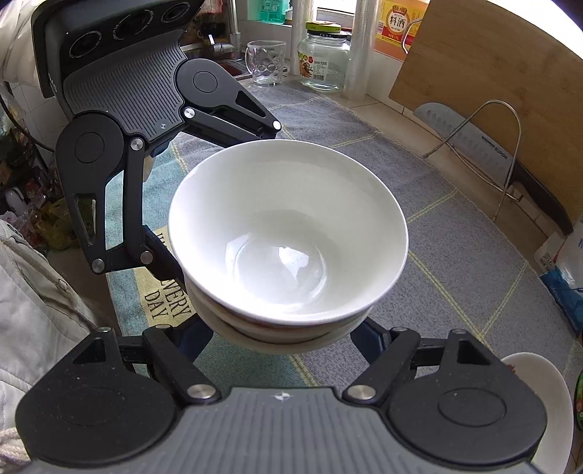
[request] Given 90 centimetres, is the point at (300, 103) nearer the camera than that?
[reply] Yes.
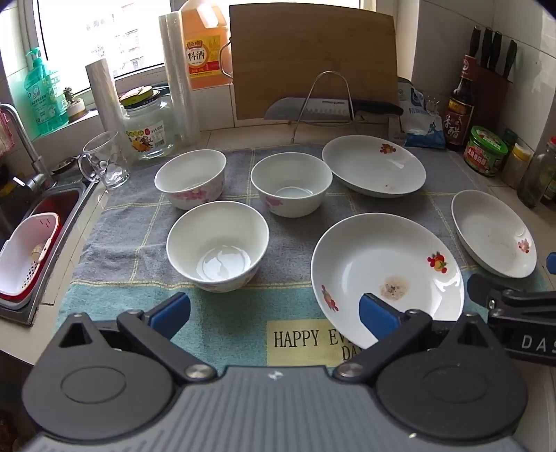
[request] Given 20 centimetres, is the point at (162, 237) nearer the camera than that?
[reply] No.
